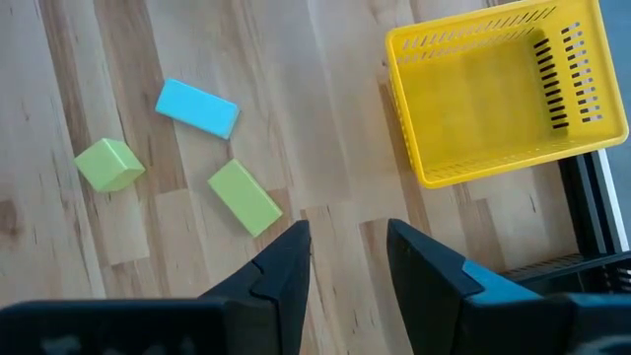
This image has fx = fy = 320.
<question>Gripper-to-yellow basket at (503, 75) alignment offset, please.</question>
<answer>Move 0.148 m to the right and 0.043 m up.</answer>
<question>What distance is the green block at (248, 201) from the robot's fingertips?</question>
<answer>About 0.166 m from the green block at (248, 201).</answer>
<question>How far away does the blue block at (189, 105) sit from the point where this was shot?</question>
<answer>Depth: 0.259 m.</answer>
<question>gripper to the blue block at (189, 105): go left or go right?</question>
<answer>Left for the blue block at (189, 105).</answer>
<question>From what the wrist cam shows, up or down to be dead-on the blue block at (189, 105)?</question>
<answer>Up.</answer>
<question>How far must you still advance to be level with the yellow basket at (503, 75)?</question>
<answer>That'd be 0.197 m.</answer>
